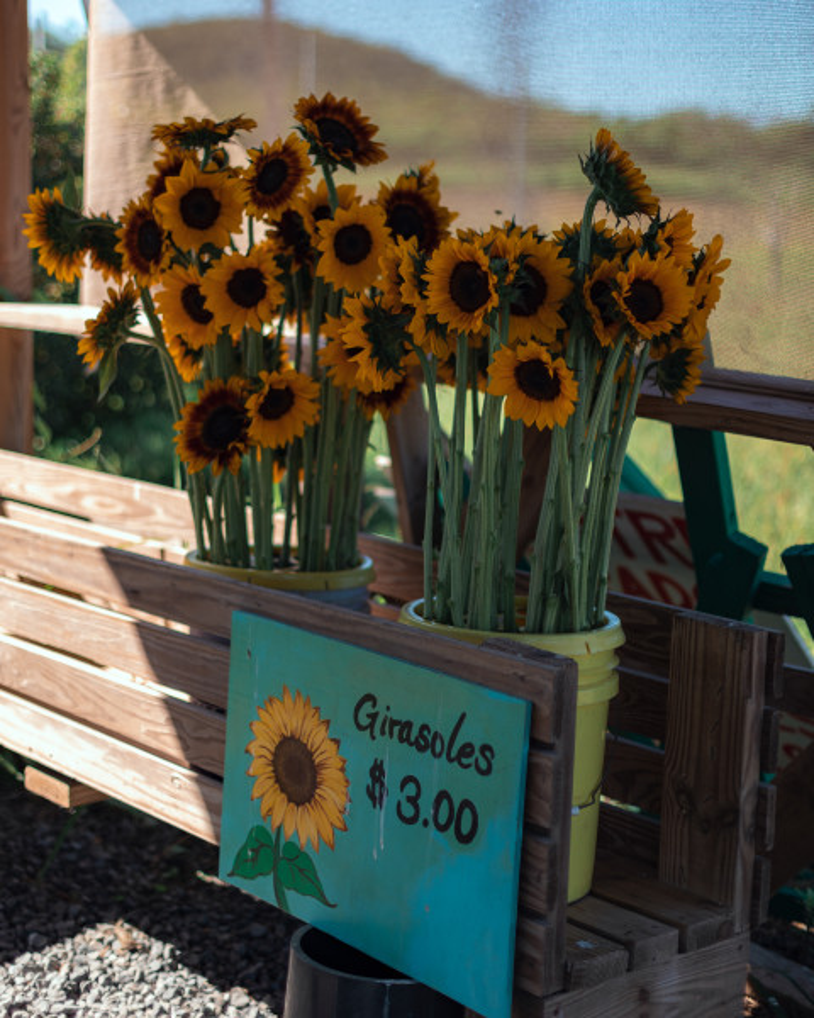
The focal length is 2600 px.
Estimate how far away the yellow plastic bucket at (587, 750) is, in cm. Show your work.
Edge pixels: (415, 600), (588, 892)
Physical size ≈ 42.8 cm
Apparent size = √((588 − 415)² + (892 − 600)²) = 339 px
Distance from the camera = focal length × physical size ÷ apparent size = 2600 × 42.8 ÷ 339 = 328.3 cm
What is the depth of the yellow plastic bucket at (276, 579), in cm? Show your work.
Edge pixels: (187, 564), (373, 570)
Physical size ≈ 27.1 cm
Apparent size = √((373 − 187)² + (570 − 564)²) = 186 px
Distance from the camera = focal length × physical size ÷ apparent size = 2600 × 27.1 ÷ 186 = 378.8 cm
